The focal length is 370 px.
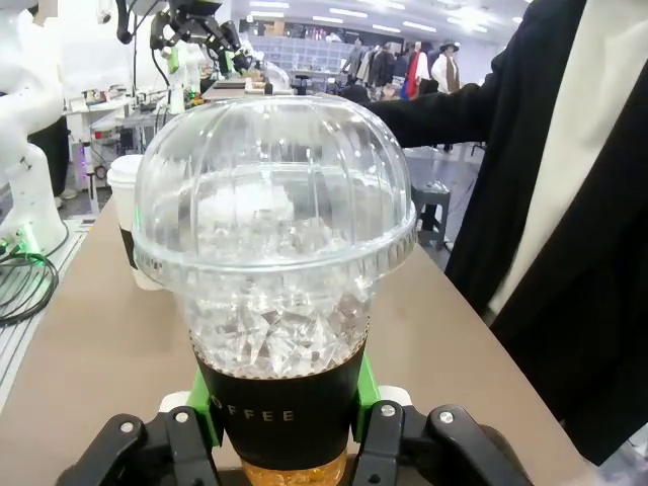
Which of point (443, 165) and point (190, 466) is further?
point (443, 165)

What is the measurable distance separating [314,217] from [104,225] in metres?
0.653

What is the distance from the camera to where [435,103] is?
59.4 centimetres

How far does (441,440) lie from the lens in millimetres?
86

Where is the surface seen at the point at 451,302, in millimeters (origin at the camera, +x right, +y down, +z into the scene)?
(181, 71, 503)

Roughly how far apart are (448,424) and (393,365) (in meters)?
0.314

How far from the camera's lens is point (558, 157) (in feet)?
1.211

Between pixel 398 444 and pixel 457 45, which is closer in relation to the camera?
pixel 398 444

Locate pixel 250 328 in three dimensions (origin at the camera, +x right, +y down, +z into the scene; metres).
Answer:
(-0.018, 0.018, 0.084)

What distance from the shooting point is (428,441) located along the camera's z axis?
0.088 meters

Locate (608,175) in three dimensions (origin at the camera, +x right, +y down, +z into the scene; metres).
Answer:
(0.295, -0.081, 0.295)

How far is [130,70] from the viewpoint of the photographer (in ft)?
6.778

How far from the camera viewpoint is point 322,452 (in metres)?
0.113

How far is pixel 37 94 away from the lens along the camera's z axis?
58.5 cm

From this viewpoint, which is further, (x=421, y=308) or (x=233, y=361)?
(x=421, y=308)

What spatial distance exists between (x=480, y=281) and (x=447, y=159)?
15.054ft

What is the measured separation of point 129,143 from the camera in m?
2.292

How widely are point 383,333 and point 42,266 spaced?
0.761 meters

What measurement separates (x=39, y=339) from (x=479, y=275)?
0.614 meters

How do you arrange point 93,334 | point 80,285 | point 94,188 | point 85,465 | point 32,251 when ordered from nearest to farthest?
1. point 85,465
2. point 93,334
3. point 80,285
4. point 32,251
5. point 94,188

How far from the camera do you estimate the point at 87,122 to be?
1.980 metres

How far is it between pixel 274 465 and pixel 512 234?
1.520 feet

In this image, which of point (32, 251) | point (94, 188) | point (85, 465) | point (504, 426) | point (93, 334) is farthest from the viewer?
point (94, 188)
